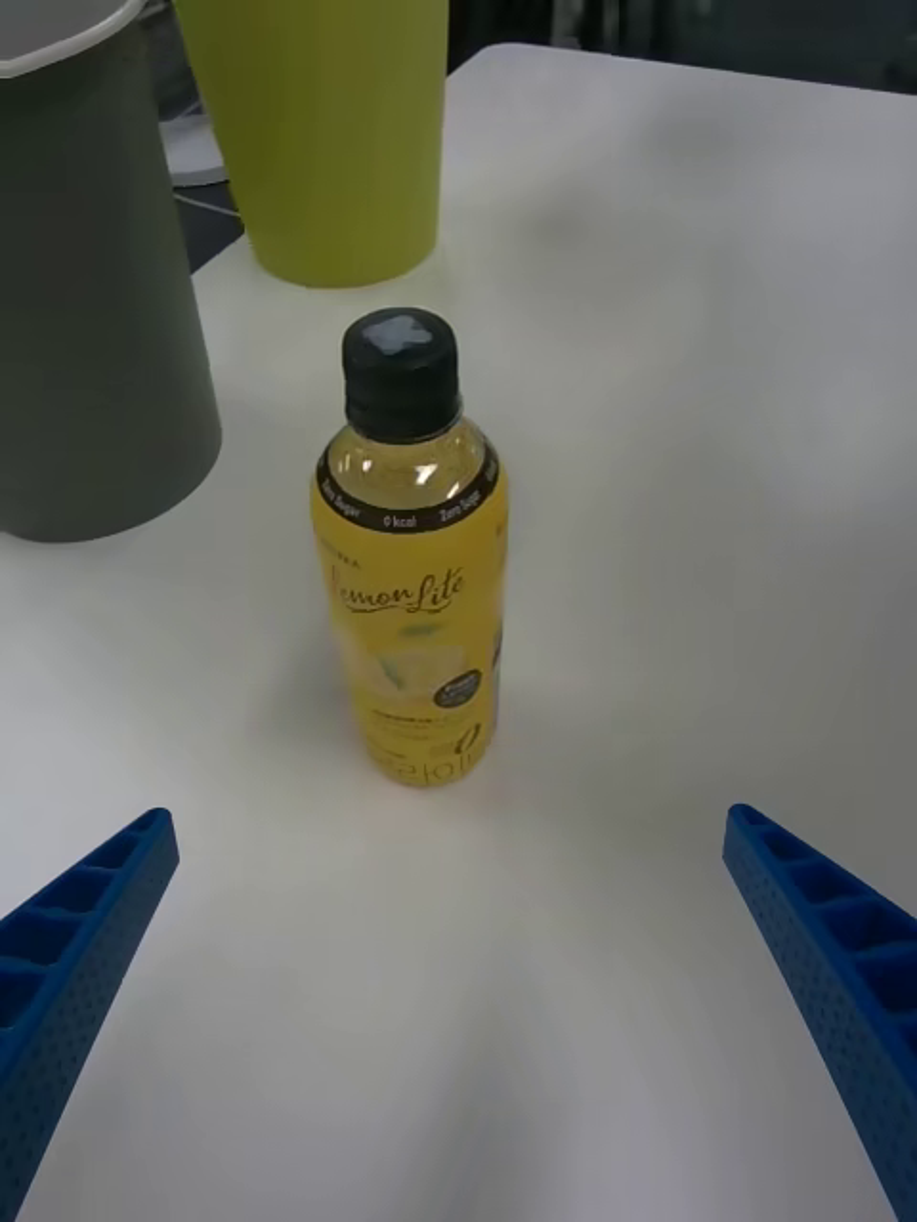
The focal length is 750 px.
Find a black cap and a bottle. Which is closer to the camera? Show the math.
Black cap: pixel (396, 375), depth ≈ 18.7 cm
Bottle: pixel (409, 520), depth ≈ 21.1 cm
Comparison: 18.7 < 21.1
Closer to the camera: black cap
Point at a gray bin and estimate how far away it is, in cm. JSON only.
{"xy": [106, 392], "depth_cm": 37.6}
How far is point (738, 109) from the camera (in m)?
0.806
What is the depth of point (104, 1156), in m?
0.258
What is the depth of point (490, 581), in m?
0.242
